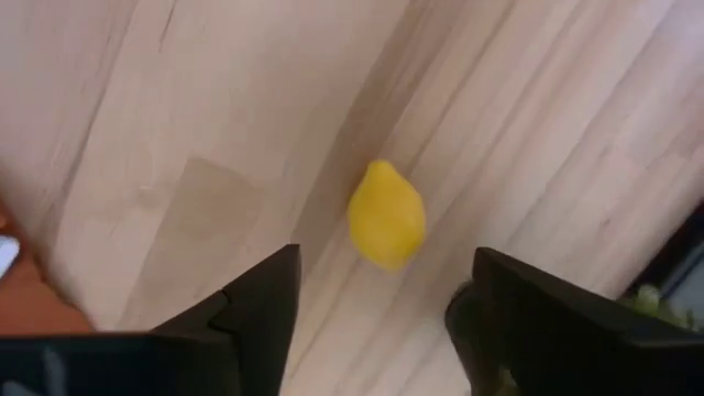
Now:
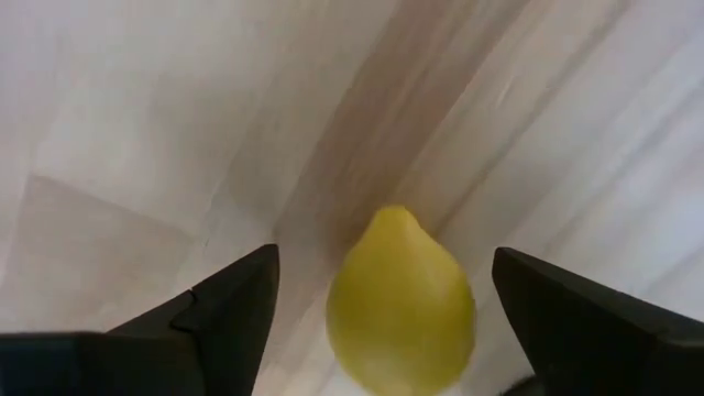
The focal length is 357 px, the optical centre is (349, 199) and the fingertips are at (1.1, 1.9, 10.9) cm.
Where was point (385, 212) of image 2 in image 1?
[375, 165]
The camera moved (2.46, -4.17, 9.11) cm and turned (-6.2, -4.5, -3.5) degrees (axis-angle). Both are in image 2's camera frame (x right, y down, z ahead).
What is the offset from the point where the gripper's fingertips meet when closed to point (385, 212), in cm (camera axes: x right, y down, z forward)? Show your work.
Match in image 1: (375, 165)
Lens distortion: small
With the camera's turn undone = (375, 165) rotated by (6.2, 4.5, 3.5) degrees = (407, 128)
Disparity in y = 128 − 212 = -84 px
Pixels from centre = 128 − 199 = -71 px
Depth = (focal length × move down − pixels from centre × move ahead) ÷ disparity = (357 × (-4.17) − (-71) × 9.11) ÷ (-84) = (-1488.69 − (-646.81)) ÷ (-84) = -841.88 ÷ (-84) = 10.0 cm
Right of the camera = (x − centre x) × depth ÷ focal length = (385 − 349) × 10.0 ÷ 357 = 1.0 cm
Down from the camera = (y − centre y) × depth ÷ focal length = (212 − 199) × 10.0 ÷ 357 = 0.4 cm
From the fingertips = (right, down, depth) − fingertips = (1.0, 0.4, 10.0) − (1.1, 1.9, 10.9) = (-0.1, -1.5, -0.9) cm
Would the fingertips close on that exact spot? maybe
